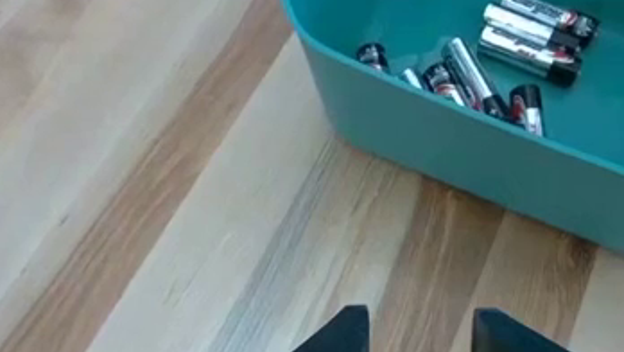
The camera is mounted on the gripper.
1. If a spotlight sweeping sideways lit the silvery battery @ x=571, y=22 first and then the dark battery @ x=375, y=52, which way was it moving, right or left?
Left.
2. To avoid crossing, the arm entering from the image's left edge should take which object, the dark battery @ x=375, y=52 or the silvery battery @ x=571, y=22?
The dark battery.
